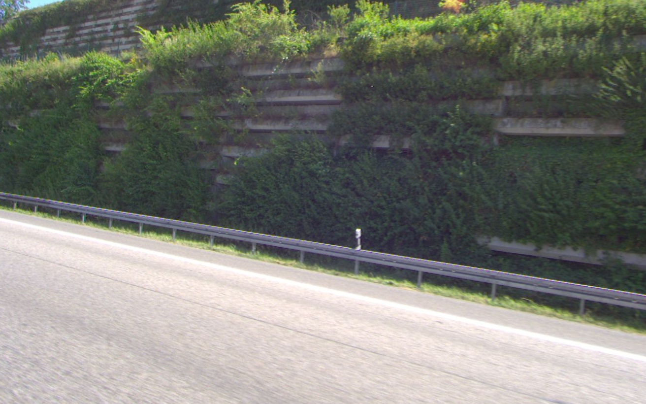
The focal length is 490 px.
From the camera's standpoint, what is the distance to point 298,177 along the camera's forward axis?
62.3 ft

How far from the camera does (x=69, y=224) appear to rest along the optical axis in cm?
2015

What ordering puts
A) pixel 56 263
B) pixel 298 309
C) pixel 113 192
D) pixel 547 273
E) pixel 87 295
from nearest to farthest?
1. pixel 87 295
2. pixel 298 309
3. pixel 56 263
4. pixel 547 273
5. pixel 113 192

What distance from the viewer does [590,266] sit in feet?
46.8

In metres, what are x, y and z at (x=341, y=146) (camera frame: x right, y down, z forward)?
(0.74, -2.09, 19.13)

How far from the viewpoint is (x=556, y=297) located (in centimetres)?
1308

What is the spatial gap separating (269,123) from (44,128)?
1666 cm

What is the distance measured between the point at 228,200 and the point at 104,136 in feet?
36.1

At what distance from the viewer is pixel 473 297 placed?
484 inches

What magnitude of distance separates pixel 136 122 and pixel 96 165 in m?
3.58

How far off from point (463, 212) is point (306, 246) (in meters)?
5.16

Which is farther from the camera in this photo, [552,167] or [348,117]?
[348,117]

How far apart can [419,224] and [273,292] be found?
27.1 feet

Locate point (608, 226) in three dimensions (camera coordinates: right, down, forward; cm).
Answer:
(795, 67, 1341)

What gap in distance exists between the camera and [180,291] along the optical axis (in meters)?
8.34

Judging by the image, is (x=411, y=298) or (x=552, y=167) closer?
(x=411, y=298)

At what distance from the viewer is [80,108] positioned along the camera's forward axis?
2785 cm

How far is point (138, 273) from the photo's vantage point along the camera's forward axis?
9730 millimetres

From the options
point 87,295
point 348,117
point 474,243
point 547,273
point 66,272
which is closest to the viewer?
point 87,295

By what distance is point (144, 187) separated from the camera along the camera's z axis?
2338 centimetres

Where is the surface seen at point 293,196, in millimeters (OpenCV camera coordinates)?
(-1132, -175, 18562)

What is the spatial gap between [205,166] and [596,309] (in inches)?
653

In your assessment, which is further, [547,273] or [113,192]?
[113,192]
